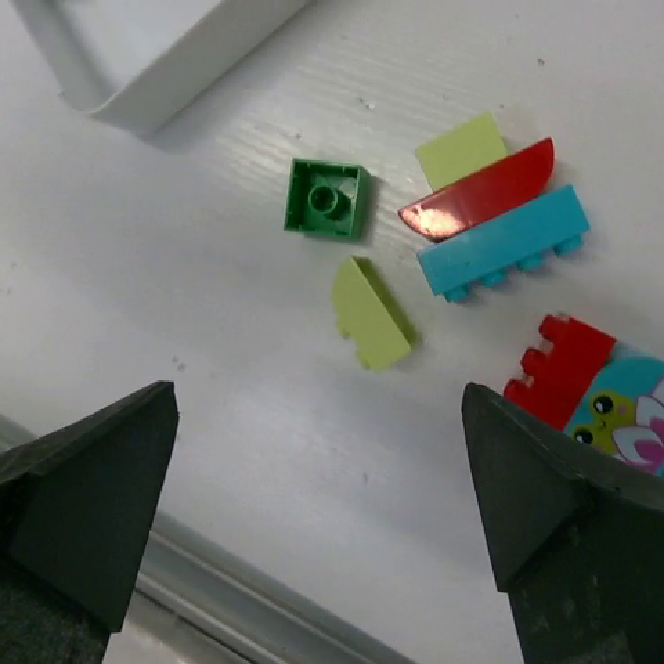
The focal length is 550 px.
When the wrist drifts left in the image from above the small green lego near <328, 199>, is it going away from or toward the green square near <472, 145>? away from
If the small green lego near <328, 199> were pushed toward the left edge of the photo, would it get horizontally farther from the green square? yes
